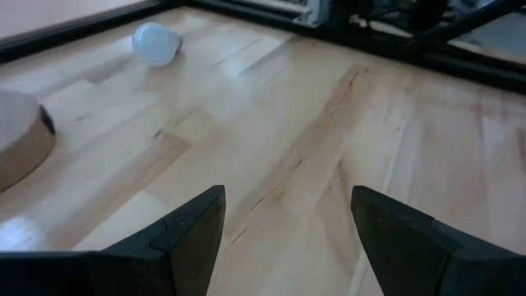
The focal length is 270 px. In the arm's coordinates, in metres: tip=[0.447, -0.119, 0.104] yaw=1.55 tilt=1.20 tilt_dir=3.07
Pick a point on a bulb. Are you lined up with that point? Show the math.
Bulb: at (156, 43)
Spot straight below the gripper: (262, 294)
Gap right in the image: about -0.163 m
Gap up in the image: about 0.324 m
Image right, in the arm's axes = (cos(yaw), sin(yaw)) = (cos(1.55), sin(1.55)) = (0.021, 1.000)
Image up, in the arm's axes = (-sin(yaw), cos(yaw)) = (-1.000, 0.021)
Move = gap right * image right + gap up * image up = -0.163 * (0.021, 1.000) + 0.324 * (-1.000, 0.021) = (-0.327, -0.156) m
Goal = tip + move = (0.447, -0.119) + (-0.327, -0.156) = (0.120, -0.275) m
Length of the move = sqrt((-0.327)^2 + (-0.156)^2) = 0.362 m
Lined up (within 0.02 m)? 0.362 >= 0.02, so no
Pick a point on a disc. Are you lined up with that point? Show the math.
Disc: at (20, 135)
Spot straight below the gripper: (262, 294)
Gap right in the image: about -0.217 m
Gap up in the image: about 0.113 m
Image right, in the arm's axes = (cos(yaw), sin(yaw)) = (cos(1.55), sin(1.55)) = (0.021, 1.000)
Image up, in the arm's axes = (-sin(yaw), cos(yaw)) = (-1.000, 0.021)
Move = gap right * image right + gap up * image up = -0.217 * (0.021, 1.000) + 0.113 * (-1.000, 0.021) = (-0.118, -0.215) m
Goal = tip + move = (0.447, -0.119) + (-0.118, -0.215) = (0.329, -0.334) m
Length of the move = sqrt((-0.118)^2 + (-0.215)^2) = 0.245 m
Lined up (within 0.02 m)? 0.245 >= 0.02, so no
